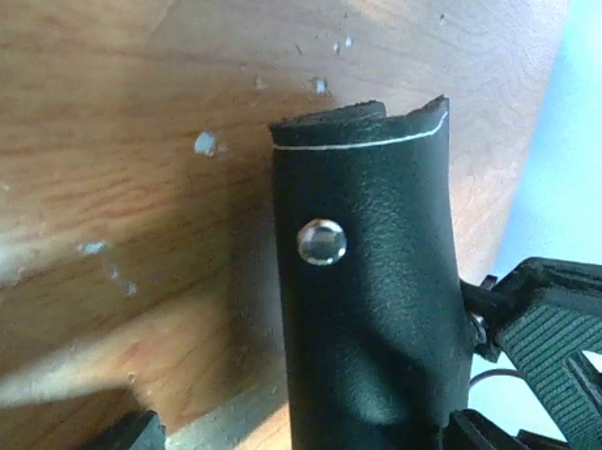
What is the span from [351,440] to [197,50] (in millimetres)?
71

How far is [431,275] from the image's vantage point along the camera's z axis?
0.088 metres

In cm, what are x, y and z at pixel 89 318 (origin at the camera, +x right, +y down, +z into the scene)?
(-3.2, 1.4, 7.6)

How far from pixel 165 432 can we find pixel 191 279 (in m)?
0.033

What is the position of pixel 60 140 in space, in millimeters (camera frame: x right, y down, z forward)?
(-30, -11, 64)

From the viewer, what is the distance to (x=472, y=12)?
8.47 inches

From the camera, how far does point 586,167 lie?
586 millimetres

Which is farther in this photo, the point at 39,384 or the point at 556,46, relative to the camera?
the point at 556,46

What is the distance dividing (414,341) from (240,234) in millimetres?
42

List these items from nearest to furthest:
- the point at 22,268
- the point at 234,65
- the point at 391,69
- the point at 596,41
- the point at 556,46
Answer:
the point at 22,268 < the point at 234,65 < the point at 391,69 < the point at 556,46 < the point at 596,41

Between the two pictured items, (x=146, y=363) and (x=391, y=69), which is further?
(x=391, y=69)

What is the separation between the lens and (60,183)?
0.215 ft

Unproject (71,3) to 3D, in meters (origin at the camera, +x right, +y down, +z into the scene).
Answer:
(-0.027, -0.026, 0.061)

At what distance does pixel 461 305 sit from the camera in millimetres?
101

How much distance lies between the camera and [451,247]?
95 mm

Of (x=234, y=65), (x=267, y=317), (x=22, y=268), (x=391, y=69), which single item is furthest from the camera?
(x=391, y=69)

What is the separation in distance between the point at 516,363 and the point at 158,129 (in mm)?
88

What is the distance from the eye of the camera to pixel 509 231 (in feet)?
2.092

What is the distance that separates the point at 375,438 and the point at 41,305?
0.194 feet

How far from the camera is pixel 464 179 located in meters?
0.302

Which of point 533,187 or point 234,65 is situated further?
point 533,187

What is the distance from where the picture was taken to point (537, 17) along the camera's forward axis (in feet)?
1.187
